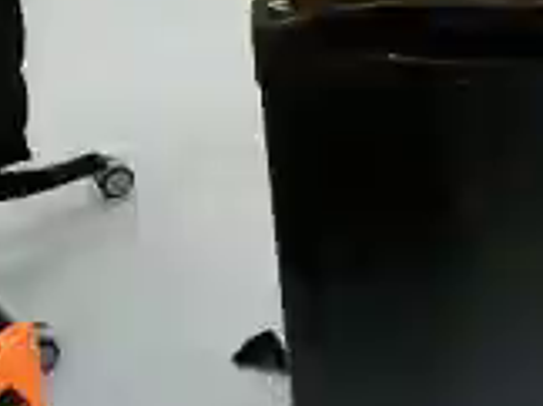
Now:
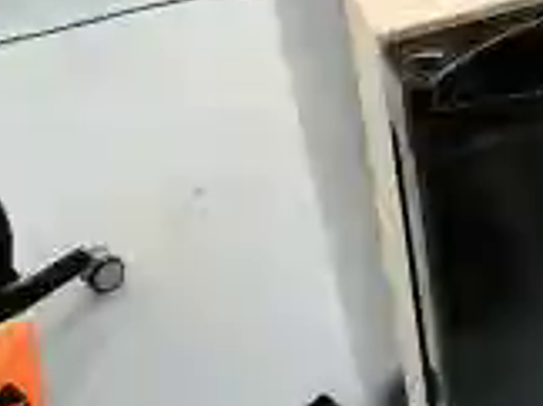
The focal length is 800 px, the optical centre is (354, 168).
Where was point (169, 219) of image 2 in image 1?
[186, 144]
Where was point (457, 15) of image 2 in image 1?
out of view
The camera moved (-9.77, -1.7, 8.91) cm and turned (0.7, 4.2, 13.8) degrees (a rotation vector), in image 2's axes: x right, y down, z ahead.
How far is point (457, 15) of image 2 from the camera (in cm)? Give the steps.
Same point in image 1: out of view, so can't triangulate
Depth ≈ 29.4 cm
